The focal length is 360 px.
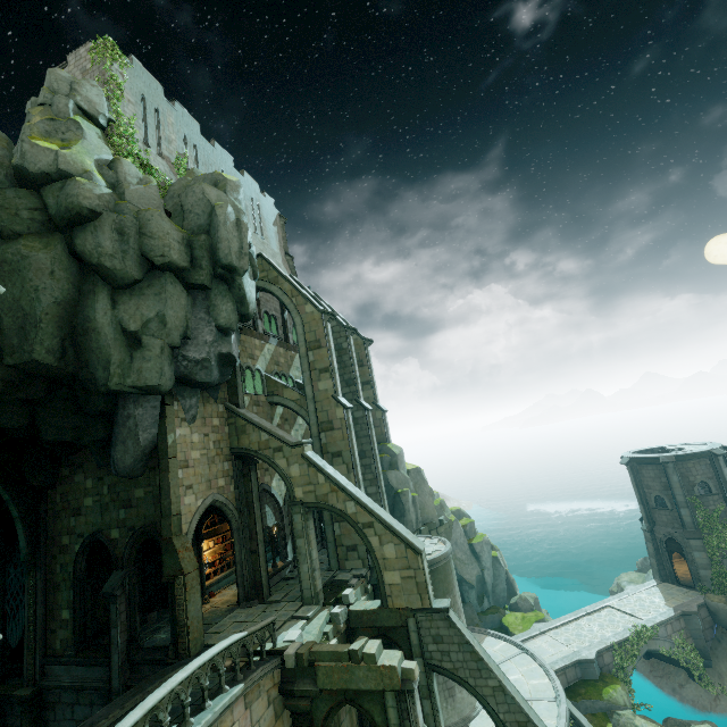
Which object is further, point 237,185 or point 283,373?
point 283,373

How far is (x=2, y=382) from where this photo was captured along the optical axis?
584 inches

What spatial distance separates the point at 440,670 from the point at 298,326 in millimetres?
19450

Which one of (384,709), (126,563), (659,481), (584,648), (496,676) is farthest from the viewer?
(659,481)

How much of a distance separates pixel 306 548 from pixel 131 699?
7813 millimetres

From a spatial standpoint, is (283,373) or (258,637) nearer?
(258,637)

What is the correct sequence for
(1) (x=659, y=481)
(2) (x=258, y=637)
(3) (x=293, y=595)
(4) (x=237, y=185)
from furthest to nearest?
(1) (x=659, y=481) > (4) (x=237, y=185) > (3) (x=293, y=595) > (2) (x=258, y=637)

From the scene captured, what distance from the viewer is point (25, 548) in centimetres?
1734

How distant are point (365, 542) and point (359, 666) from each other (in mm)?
5024

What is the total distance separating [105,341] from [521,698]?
881 inches

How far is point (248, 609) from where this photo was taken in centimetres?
1780

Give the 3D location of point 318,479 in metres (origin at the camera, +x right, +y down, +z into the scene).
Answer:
(-2.23, 5.78, 18.03)

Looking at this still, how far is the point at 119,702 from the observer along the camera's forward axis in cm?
1138

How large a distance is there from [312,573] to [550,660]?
17.2 meters

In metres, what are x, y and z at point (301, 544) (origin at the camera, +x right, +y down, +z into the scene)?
(-3.02, 8.83, 17.72)

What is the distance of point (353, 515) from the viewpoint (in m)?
17.2

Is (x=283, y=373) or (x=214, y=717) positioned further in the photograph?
(x=283, y=373)

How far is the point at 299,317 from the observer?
24.6 meters

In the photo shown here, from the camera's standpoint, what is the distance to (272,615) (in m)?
16.6

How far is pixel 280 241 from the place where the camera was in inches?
1396

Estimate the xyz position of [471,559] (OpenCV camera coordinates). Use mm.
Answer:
(9051, 16349, 30328)

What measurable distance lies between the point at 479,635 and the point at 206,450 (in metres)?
24.0

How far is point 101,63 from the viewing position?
20.1m
